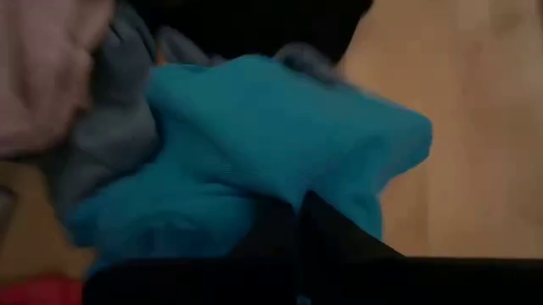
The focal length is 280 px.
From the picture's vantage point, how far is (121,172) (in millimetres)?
180

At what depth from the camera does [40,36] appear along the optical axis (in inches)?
6.24

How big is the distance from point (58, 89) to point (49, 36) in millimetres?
31

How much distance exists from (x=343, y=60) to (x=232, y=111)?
19.3 centimetres

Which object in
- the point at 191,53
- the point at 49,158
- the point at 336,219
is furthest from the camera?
the point at 191,53

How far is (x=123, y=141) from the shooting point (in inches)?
7.00

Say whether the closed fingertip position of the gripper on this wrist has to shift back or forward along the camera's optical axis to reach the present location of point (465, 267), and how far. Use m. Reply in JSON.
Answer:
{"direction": "back", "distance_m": 0.075}

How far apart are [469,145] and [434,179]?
5.7cm

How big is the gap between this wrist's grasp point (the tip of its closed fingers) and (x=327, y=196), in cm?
1.2

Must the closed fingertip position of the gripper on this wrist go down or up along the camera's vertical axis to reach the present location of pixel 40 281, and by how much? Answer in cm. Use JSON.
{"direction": "down", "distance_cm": 6.7}

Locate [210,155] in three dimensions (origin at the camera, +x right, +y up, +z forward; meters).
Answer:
(-0.026, 0.000, 0.114)

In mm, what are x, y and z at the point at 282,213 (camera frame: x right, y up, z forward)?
(3, -17, 82)

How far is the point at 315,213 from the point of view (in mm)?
83

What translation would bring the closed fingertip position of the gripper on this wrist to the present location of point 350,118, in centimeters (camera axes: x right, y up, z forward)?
(2.3, 3.5, 0.7)

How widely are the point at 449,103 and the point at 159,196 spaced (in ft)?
0.947

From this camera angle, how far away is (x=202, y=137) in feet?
0.381

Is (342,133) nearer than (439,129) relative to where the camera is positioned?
Yes

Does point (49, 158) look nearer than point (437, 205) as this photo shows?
Yes

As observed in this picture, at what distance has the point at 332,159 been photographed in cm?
10.7

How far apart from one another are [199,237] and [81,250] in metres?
0.140

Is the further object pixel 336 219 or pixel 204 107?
pixel 204 107

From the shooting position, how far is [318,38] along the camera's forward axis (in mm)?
256

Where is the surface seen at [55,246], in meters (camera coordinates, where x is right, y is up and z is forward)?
(-0.154, -0.065, 0.192)

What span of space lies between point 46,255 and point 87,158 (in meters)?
0.077

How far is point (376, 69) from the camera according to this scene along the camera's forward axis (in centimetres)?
27.6

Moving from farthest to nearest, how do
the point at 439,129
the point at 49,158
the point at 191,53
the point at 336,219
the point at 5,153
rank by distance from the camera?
the point at 439,129 → the point at 191,53 → the point at 49,158 → the point at 5,153 → the point at 336,219

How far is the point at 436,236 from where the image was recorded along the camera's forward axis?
0.793ft
